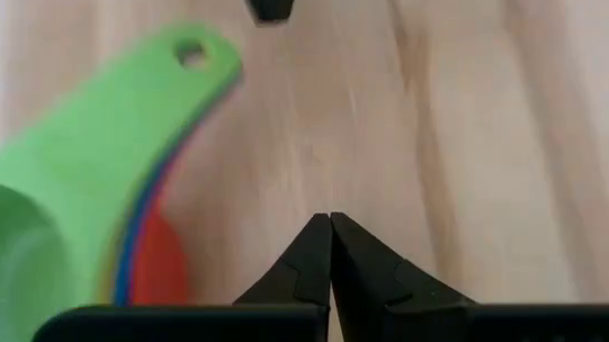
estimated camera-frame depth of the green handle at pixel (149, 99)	10.1 cm.
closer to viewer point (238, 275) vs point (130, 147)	Point (130, 147).
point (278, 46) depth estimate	16.3 cm.
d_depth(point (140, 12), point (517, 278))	3.9 cm.
